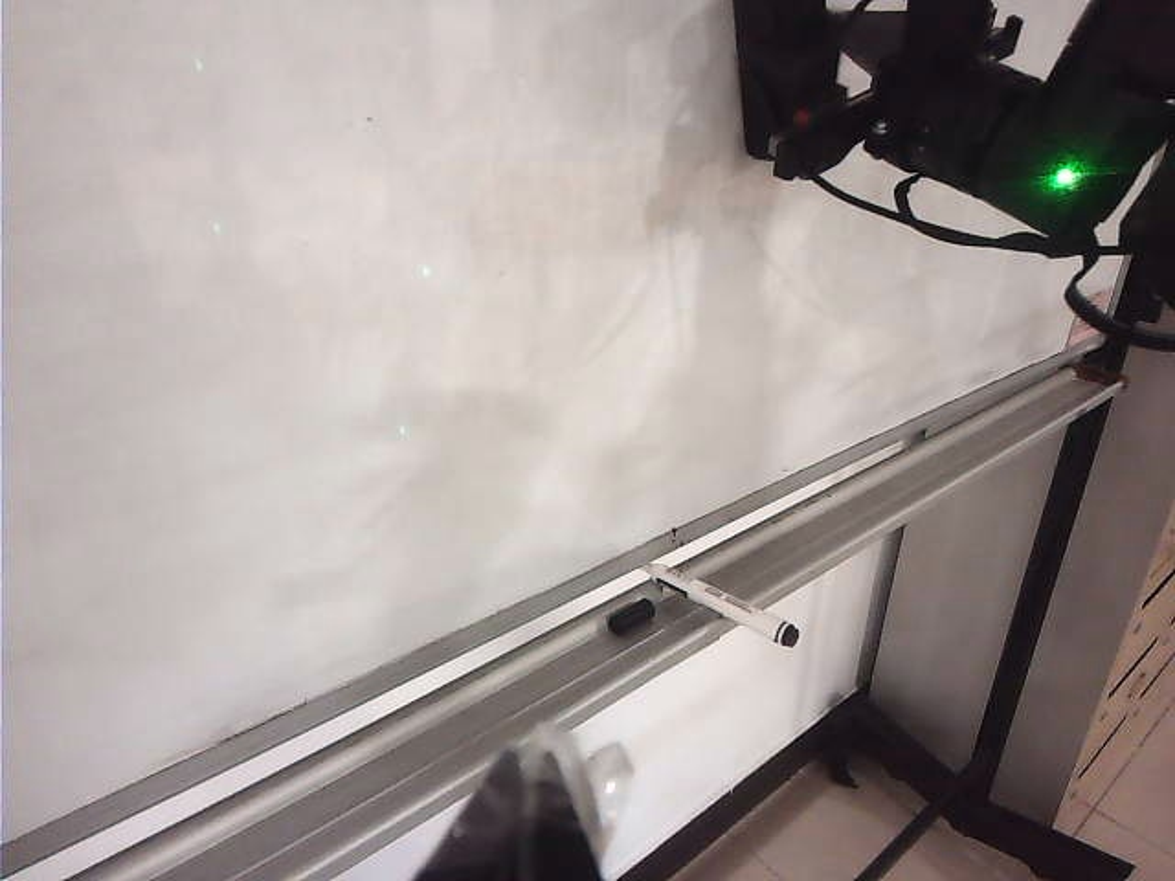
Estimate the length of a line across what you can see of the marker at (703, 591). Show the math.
Actual span ≈ 11.6 cm
Endpoints: (650, 565), (796, 639)
Span in pixels = √((796 − 650)² + (639 − 565)²) = 164 px
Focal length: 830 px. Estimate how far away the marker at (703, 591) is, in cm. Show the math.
Distance = focal length × actual span / span in pixels = 830 × 11.6 / 164 = 58.7 cm
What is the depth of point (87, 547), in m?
0.339
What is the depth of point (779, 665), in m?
1.522
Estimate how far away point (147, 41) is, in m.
0.286
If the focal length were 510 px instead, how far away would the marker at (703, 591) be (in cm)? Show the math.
Distance = focal length × actual span / span in pixels = 510 × 11.6 / 164 = 36.1 cm
